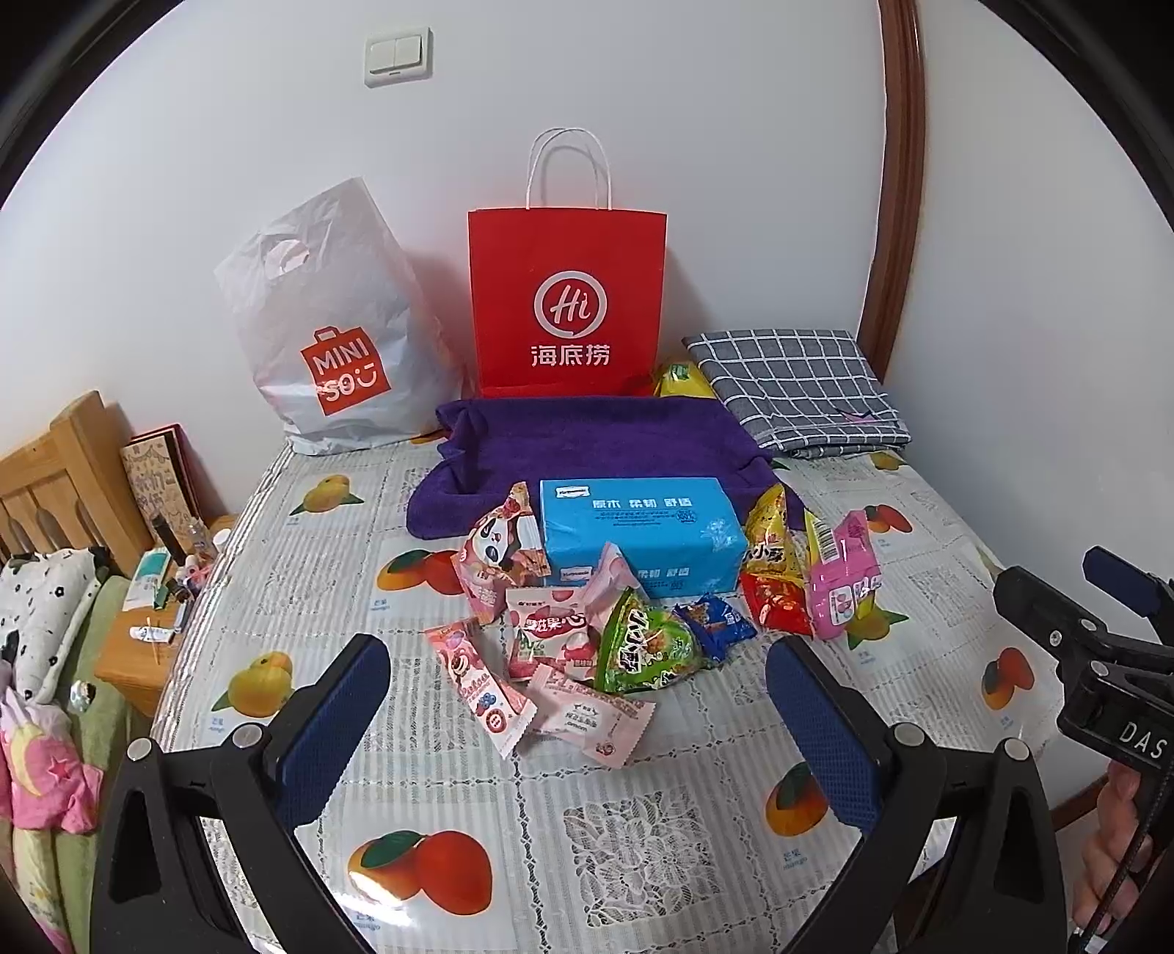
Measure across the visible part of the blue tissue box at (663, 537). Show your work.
Real size ≈ 15.1 cm
Opposite edges: (544, 539), (744, 536)
Size in the image = √((744 − 544)² + (539 − 536)²) = 200 px
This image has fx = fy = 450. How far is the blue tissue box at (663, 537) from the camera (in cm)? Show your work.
Distance = focal length × real size / size in the image = 450 × 15.1 / 200 = 34.0 cm
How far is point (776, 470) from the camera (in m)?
0.505
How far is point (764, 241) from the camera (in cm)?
56.9
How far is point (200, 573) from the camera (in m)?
0.519
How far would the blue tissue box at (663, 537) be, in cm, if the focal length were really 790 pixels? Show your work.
Distance = focal length × real size / size in the image = 790 × 15.1 / 200 = 59.6 cm
